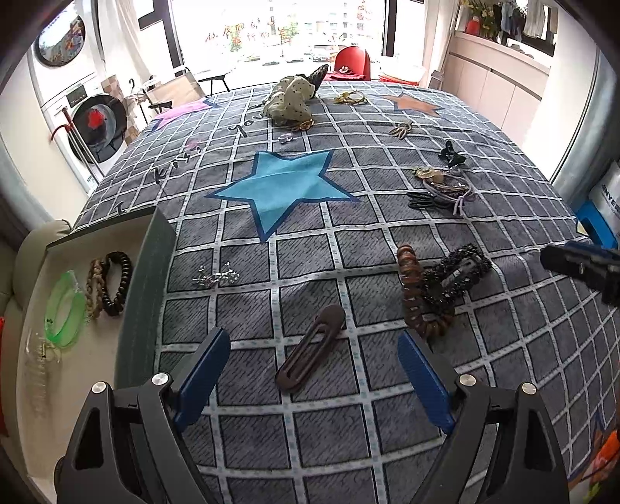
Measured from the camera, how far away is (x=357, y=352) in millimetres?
129

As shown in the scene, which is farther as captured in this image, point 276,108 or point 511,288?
point 276,108

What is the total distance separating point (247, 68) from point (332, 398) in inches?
89.36

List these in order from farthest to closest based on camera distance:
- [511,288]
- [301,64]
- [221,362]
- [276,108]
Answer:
1. [301,64]
2. [276,108]
3. [511,288]
4. [221,362]

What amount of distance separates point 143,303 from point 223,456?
0.11m

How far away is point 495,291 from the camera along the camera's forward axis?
143mm

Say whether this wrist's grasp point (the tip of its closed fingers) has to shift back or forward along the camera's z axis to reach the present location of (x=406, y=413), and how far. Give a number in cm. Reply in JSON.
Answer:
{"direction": "back", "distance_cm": 2.3}

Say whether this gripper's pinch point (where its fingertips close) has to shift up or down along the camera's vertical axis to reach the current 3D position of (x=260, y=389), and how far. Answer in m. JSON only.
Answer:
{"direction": "down", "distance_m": 0.035}

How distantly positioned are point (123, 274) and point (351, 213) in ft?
0.63

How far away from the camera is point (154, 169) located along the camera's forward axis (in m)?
0.25

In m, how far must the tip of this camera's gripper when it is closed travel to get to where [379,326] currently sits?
0.04

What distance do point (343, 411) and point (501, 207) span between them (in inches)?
9.78

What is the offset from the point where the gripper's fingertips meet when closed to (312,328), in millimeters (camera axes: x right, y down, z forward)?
(0, 2, 7)

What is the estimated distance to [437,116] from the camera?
1.052 ft

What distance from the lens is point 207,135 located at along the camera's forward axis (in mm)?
287

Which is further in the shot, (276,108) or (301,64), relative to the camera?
(301,64)

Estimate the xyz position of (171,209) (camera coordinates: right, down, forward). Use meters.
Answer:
(-0.140, -0.056, 0.203)

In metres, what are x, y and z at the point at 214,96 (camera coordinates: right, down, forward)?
(-0.225, -0.388, 0.417)

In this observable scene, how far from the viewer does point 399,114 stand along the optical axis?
311 millimetres

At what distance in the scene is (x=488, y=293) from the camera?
142 millimetres

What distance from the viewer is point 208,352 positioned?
0.287 ft

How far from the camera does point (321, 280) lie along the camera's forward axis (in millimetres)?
155

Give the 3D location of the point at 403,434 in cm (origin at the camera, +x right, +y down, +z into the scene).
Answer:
(5.0, 9.3, 10.1)

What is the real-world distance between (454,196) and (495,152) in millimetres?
203

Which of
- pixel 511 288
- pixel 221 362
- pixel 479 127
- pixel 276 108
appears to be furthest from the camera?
pixel 479 127

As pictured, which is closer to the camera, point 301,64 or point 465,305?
point 465,305

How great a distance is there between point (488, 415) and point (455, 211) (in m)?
0.17
